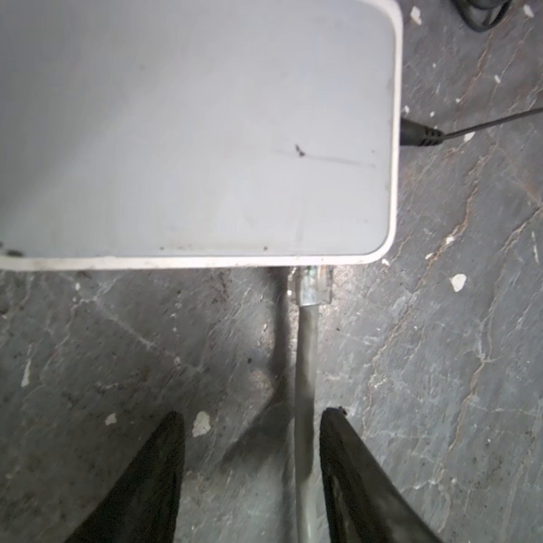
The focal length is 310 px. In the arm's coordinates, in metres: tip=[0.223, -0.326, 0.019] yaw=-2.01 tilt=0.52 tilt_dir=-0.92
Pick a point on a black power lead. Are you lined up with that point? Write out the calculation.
Black power lead: pixel (415, 134)
Where the gripper would land: (242, 419)
Gap right in the image ≈ 0.066 m
Gap up in the image ≈ 0.094 m
Image right, in the arm's axes = (cos(yaw), sin(yaw)) = (cos(-2.01), sin(-2.01)) = (-0.425, -0.905)
Image up, in the arm's axes = (-sin(yaw), cos(yaw)) = (0.905, -0.425)
Move = gap right × image right + gap up × image up = 0.066 × (-0.425, -0.905) + 0.094 × (0.905, -0.425) = (0.057, -0.100) m
Target = tip + move = (0.223, -0.326) + (0.057, -0.100) = (0.280, -0.426) m
Length of the move = √(0.057² + (-0.100)²) = 0.115 m
Lined up (within 0.02 m)? 0.115 ≥ 0.02, so no
